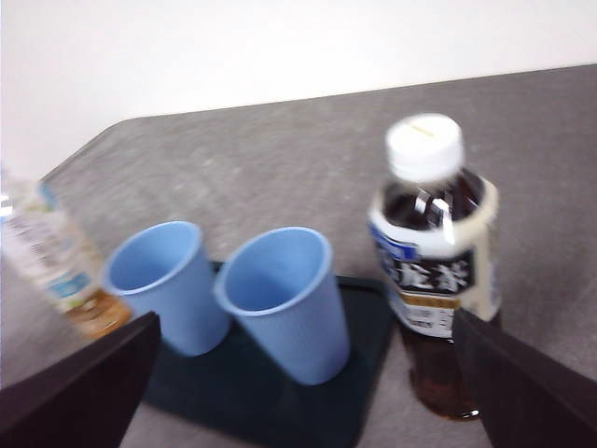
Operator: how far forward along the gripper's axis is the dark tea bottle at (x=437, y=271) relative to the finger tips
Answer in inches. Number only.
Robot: 3
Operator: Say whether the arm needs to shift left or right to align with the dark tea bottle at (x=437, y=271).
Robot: right
